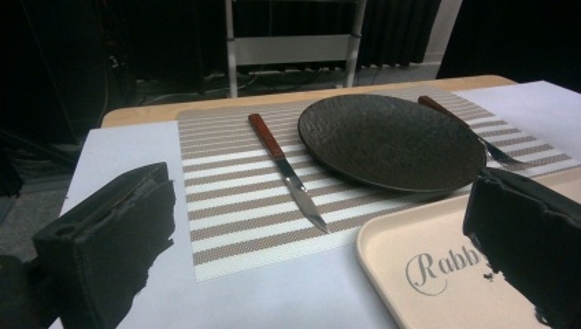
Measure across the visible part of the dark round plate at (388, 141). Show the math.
True span ≈ 20.0 cm
Opposite edges: (299, 125), (484, 162)
Span in pixels = √((484 − 299)² + (162 − 125)²) = 189 px
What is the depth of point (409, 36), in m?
2.48
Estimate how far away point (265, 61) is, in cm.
175.6
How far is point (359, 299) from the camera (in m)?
0.20
